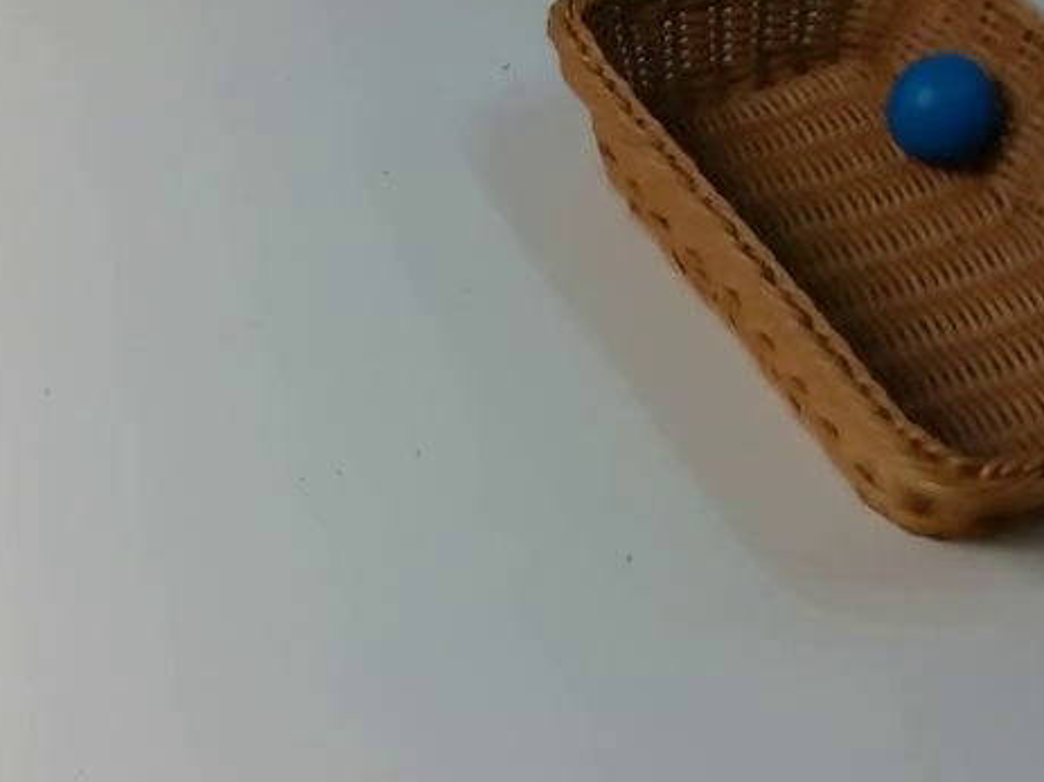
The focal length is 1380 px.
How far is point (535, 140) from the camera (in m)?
0.639
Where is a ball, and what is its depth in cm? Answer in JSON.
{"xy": [945, 107], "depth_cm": 59.2}
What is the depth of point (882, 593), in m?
0.480
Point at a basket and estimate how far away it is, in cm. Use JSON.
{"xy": [722, 280], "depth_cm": 53.8}
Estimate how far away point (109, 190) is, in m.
0.617
